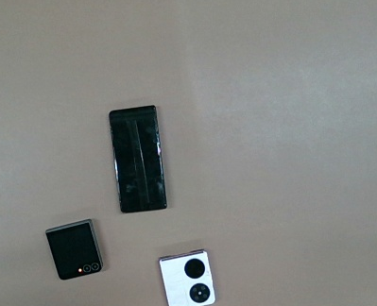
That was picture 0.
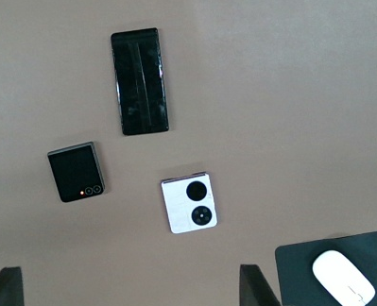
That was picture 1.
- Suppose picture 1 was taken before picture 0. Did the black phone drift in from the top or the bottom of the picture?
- The top
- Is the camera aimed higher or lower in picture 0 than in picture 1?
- Higher
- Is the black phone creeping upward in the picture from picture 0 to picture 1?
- Yes
